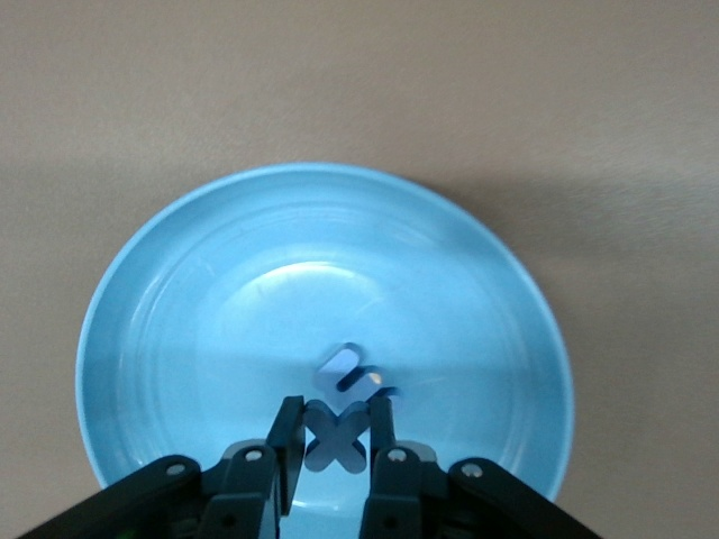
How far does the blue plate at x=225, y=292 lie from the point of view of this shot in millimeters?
187 mm
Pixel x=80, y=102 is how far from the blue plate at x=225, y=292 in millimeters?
101 mm
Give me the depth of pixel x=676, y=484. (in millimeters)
193 mm
